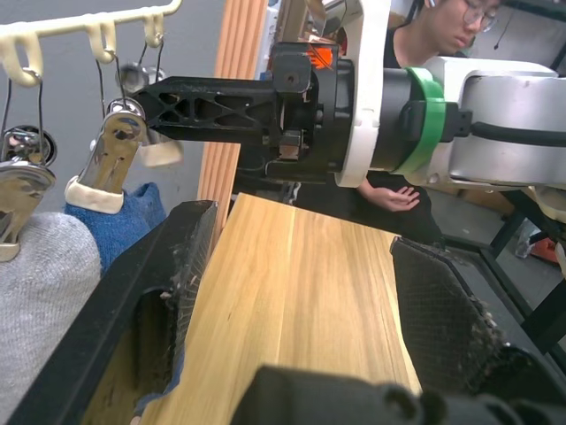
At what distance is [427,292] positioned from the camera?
0.081m

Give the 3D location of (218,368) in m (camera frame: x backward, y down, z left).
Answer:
(-0.307, 0.139, 0.057)

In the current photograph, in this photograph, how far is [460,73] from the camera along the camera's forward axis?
0.145 metres

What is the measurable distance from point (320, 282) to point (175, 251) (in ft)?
1.236

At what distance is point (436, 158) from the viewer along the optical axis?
0.149 meters

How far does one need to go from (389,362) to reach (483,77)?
0.294 metres

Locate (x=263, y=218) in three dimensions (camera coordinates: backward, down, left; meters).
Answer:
(-0.530, 0.009, 0.028)

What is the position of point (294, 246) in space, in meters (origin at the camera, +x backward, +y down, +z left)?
(-0.483, 0.048, -0.017)

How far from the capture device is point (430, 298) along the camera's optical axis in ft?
0.262

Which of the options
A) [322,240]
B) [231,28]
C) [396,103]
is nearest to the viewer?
[396,103]

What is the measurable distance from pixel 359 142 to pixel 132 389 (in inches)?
4.40

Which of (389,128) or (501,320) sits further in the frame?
(389,128)

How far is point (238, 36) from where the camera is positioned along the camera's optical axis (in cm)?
36.0

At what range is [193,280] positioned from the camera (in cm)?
7.3

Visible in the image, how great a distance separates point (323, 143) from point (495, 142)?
7.2cm

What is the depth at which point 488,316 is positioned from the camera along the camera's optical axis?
0.063 m

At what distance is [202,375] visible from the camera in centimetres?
29.8

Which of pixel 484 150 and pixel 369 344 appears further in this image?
pixel 369 344

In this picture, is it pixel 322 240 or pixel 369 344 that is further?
pixel 322 240

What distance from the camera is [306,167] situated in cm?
14.9

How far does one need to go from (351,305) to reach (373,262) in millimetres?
99

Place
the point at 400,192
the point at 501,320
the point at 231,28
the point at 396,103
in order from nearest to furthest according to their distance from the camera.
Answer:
the point at 501,320
the point at 396,103
the point at 231,28
the point at 400,192

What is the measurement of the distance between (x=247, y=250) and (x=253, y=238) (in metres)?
0.027
